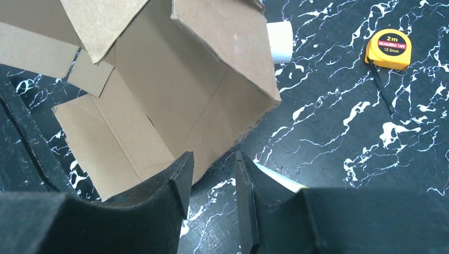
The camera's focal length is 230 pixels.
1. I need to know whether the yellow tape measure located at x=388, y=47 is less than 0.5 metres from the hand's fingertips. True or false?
true
